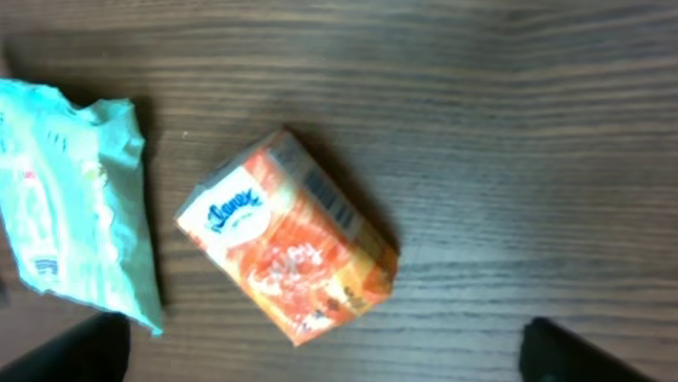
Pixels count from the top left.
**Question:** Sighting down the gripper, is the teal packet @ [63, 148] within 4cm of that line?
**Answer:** No.

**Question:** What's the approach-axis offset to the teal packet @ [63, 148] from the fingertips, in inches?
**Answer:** 3.5

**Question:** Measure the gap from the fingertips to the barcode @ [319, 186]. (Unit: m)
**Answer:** 0.082

